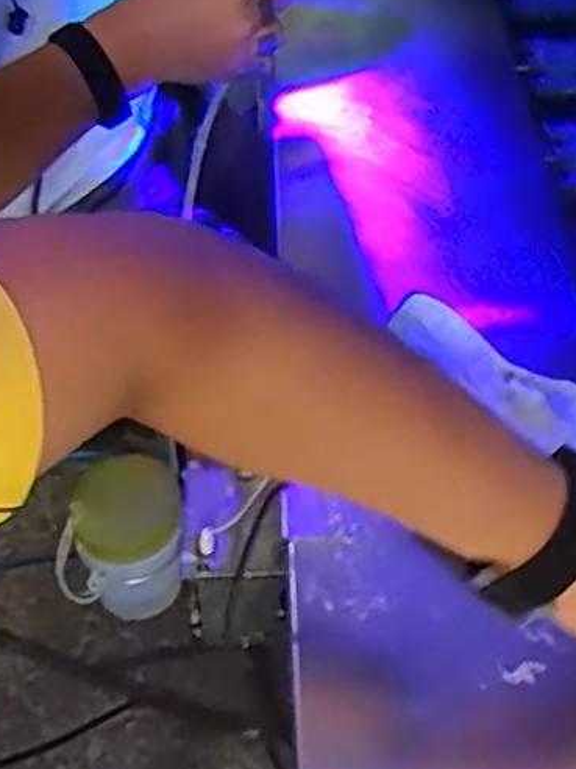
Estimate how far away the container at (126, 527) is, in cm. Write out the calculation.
Edges: (128, 453), (128, 622)
Real size ≈ 12.1 cm
Apparent size = 622 - 453 = 169 px
Focal length ≈ 880 px
Distance from the camera = focal length * real size / apparent size = 880 * 12.1 / 169 = 63.0 cm
